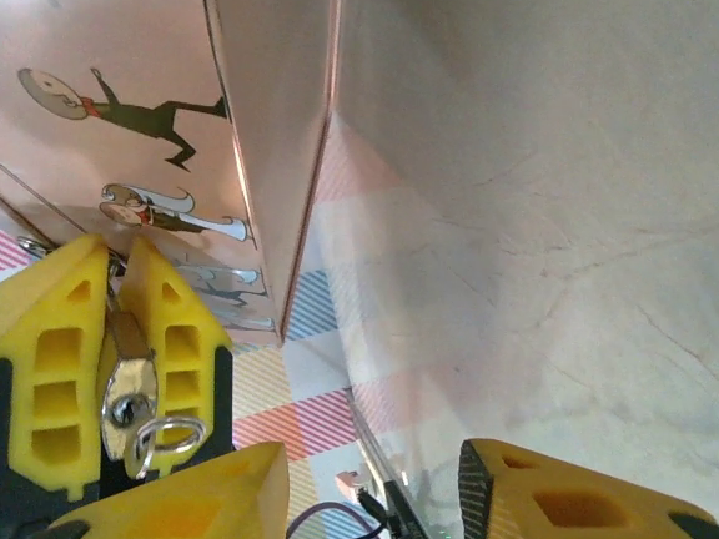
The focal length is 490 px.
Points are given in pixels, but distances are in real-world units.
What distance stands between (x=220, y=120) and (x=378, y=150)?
17.1cm

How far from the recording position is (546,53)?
11.6cm

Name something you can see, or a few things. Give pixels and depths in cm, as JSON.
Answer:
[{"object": "key", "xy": [129, 409], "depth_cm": 12.1}]

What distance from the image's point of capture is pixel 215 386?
14.6cm

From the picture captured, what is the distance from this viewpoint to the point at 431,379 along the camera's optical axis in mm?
271

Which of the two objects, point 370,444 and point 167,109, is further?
point 370,444

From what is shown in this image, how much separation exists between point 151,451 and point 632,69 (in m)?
0.143

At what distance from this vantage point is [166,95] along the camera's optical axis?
0.097 m

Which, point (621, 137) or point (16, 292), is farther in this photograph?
point (16, 292)

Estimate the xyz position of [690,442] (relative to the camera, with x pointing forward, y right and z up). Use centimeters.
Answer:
(10.0, 6.9, -3.6)

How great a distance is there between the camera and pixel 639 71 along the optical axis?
9.2cm

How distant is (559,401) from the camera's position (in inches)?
5.73

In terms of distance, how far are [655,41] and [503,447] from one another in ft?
0.253

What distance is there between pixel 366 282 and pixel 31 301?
0.891ft

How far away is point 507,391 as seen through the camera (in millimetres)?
180

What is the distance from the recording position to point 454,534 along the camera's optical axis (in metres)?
0.300

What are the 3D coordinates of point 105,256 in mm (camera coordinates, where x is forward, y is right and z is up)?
(128, -66, 3)
